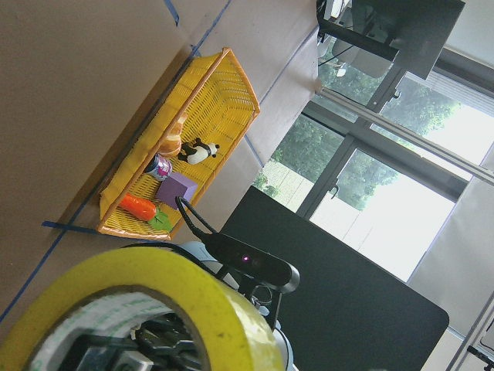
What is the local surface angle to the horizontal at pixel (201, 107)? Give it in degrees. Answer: 1°
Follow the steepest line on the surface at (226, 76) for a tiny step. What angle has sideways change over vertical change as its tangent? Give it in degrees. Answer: 25°
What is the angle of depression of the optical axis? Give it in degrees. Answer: 17°
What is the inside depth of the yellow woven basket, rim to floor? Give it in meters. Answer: 0.059m
